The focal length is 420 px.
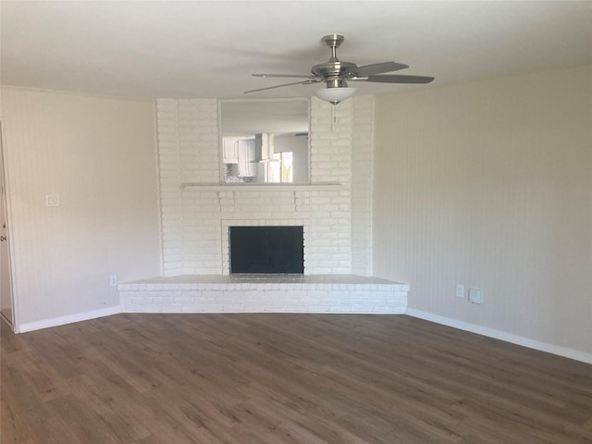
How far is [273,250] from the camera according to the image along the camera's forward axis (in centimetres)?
473

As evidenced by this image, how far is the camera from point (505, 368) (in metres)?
3.11

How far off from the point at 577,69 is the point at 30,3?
352 cm

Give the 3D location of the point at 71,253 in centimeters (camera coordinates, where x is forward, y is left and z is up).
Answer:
(412, 220, -31)

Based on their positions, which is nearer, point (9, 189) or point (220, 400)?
point (220, 400)

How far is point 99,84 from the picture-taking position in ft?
12.1

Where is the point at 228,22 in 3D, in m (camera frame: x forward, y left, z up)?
(2.25, 0.36, 1.06)

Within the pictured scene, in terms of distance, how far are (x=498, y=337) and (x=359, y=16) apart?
9.62 ft

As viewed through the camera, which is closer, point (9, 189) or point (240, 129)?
point (9, 189)

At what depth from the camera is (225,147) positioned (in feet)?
15.3

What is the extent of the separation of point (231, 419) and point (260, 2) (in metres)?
2.27

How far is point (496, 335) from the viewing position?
3.69 metres

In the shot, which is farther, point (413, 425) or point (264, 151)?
point (264, 151)

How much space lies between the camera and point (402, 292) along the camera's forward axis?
14.1ft

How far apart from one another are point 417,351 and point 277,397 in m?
1.32

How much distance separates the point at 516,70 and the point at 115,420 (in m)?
3.74

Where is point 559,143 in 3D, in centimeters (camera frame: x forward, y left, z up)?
(325, -203, 60)

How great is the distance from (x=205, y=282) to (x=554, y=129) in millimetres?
3449

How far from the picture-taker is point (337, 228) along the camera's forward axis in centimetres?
459

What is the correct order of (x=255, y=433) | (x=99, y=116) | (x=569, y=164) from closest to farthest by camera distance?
(x=255, y=433) < (x=569, y=164) < (x=99, y=116)

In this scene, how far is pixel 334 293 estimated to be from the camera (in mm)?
4336

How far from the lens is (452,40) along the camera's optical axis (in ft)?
8.46

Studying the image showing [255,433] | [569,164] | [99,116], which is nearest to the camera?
[255,433]
